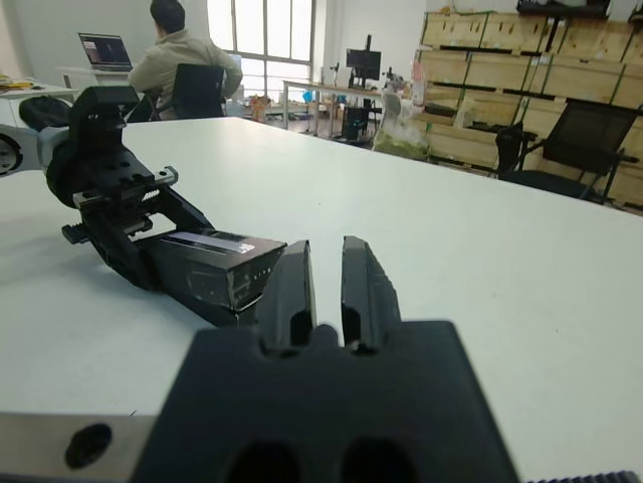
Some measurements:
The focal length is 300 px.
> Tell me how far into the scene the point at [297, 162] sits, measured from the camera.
0.56 metres
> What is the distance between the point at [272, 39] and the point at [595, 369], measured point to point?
4.97 metres
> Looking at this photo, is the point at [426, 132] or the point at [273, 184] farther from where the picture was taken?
the point at [426, 132]
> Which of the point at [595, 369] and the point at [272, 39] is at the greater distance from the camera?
the point at [272, 39]
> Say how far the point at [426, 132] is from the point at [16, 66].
3.48 metres
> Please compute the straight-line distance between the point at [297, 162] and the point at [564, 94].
2.56 metres
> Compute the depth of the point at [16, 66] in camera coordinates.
2.27 metres
